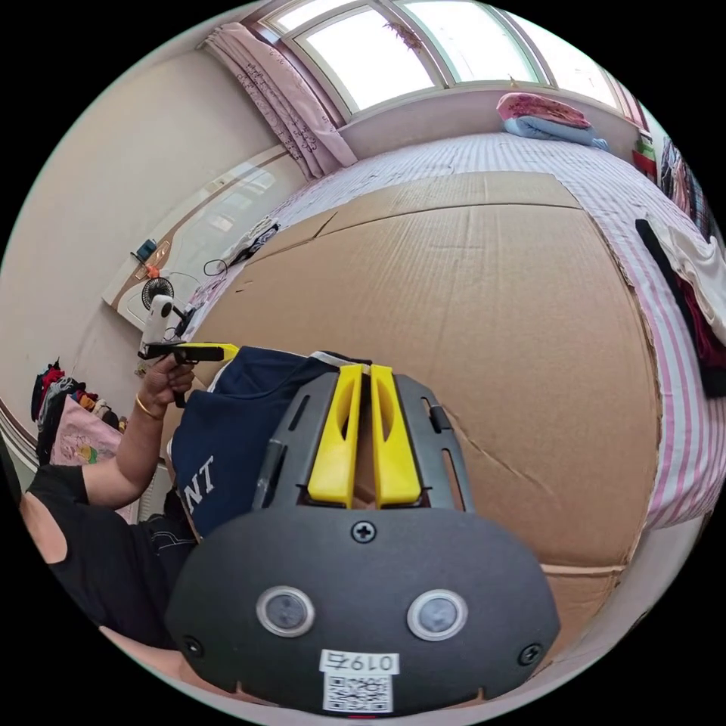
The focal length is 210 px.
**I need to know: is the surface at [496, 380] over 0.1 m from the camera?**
yep

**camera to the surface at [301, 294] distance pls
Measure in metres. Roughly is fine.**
0.43 m

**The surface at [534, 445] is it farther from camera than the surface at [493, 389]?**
nope

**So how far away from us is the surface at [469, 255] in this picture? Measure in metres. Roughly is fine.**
0.27 m

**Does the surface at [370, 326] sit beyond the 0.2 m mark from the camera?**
yep

